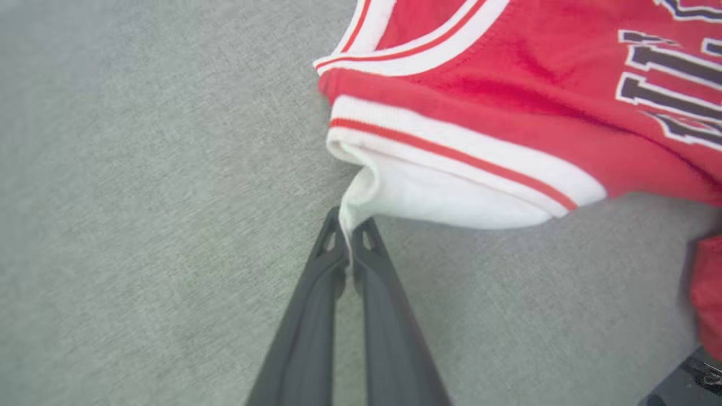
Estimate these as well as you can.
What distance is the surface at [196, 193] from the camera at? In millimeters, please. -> 147 mm
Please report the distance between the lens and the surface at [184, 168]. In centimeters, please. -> 15.1 cm
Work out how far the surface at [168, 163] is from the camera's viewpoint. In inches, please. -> 6.0 in
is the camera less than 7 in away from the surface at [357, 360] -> yep
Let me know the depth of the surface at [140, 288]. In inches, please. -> 5.5 in
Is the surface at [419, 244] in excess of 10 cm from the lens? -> yep
